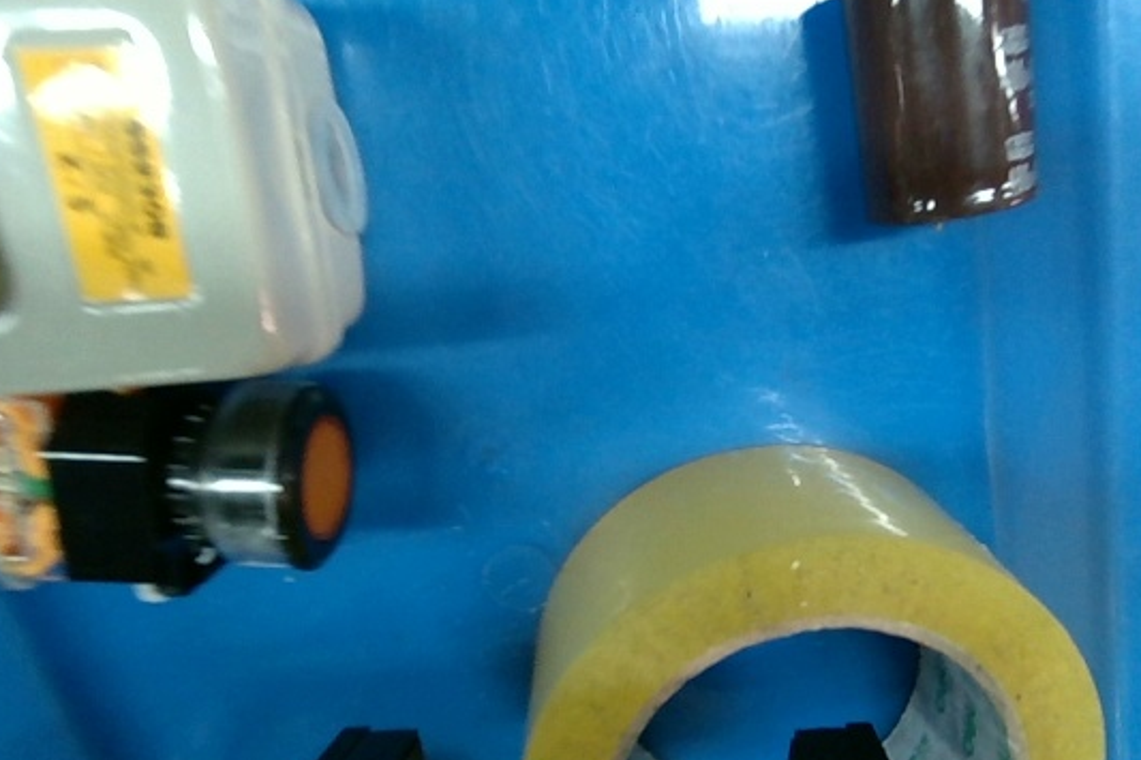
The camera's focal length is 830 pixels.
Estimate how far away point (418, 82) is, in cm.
15.0
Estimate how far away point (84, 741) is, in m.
0.184
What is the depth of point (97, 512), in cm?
13.9
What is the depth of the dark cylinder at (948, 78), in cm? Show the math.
Real size ≈ 2.8 cm
Opposite edges: (854, 89), (1031, 69)
Size in the image = √((1031 − 854)² + (89 − 69)²) = 178 px
Distance from the camera = focal length × real size / size in the image = 830 × 2.8 / 178 = 13.1 cm
